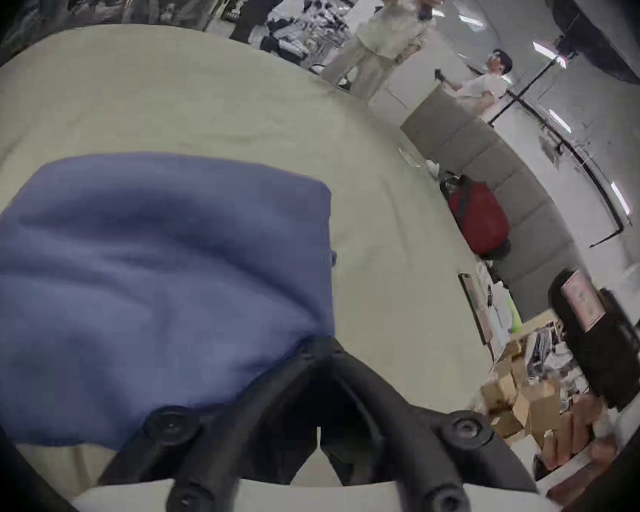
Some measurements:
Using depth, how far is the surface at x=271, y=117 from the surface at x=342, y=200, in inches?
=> Straight line: 6.9 in.
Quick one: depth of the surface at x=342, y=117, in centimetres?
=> Approximately 47.4 cm.
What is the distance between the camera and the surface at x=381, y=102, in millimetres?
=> The depth is 2467 mm.
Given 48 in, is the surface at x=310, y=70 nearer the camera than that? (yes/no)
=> no
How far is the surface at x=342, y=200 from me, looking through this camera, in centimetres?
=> Somewhere near 26.4 cm.
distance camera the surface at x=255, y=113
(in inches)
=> Approximately 10.2 in.
